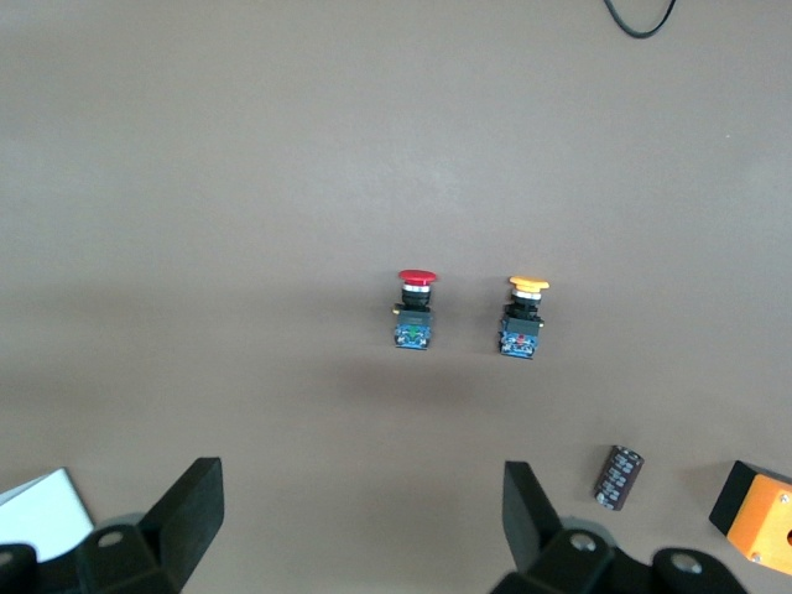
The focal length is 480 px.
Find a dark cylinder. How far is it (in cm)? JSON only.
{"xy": [619, 478], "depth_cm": 49.6}
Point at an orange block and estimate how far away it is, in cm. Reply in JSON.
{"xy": [761, 514], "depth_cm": 46.5}
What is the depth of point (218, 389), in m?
0.533
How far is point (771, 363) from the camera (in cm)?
49.6
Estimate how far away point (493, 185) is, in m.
0.485
